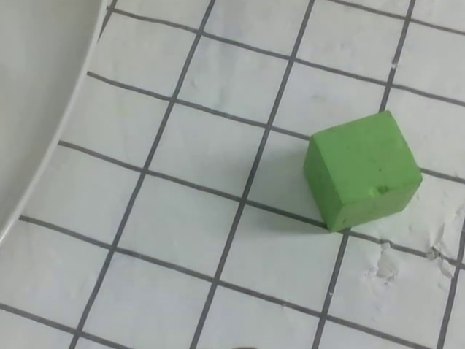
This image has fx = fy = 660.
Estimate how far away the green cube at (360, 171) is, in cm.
27.5
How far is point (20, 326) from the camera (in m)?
0.281
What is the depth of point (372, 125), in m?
0.272
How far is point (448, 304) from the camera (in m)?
0.280
